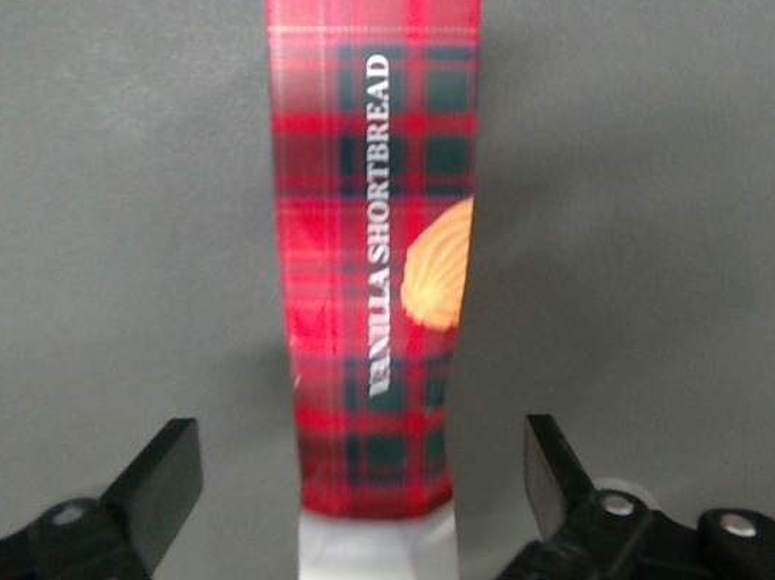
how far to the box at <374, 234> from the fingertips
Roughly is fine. ~0.07 meters
